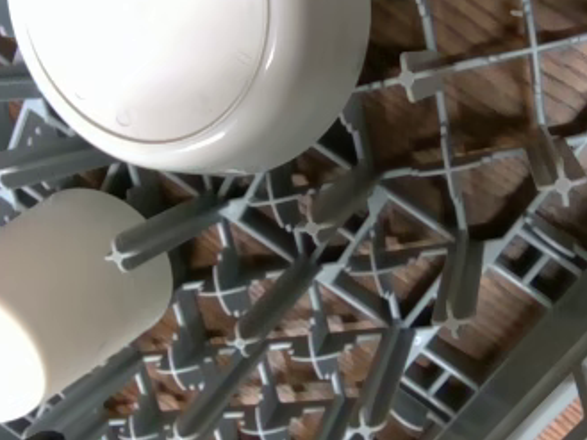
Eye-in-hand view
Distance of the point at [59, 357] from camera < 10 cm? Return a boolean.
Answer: False
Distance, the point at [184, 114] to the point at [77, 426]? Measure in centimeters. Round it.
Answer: 22 cm
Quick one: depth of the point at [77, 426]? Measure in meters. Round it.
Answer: 0.32 m
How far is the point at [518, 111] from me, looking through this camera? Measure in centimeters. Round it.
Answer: 24 cm
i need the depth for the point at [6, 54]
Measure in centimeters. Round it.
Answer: 30 cm
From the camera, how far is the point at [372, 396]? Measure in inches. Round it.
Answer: 8 in
